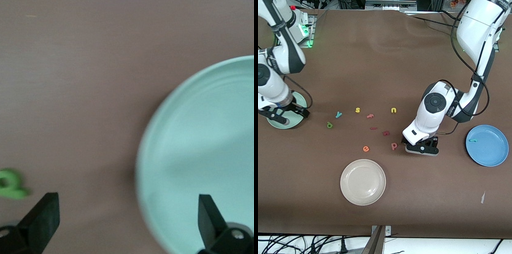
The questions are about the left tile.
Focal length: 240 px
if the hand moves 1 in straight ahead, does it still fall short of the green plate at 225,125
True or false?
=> True.
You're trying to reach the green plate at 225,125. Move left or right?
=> right
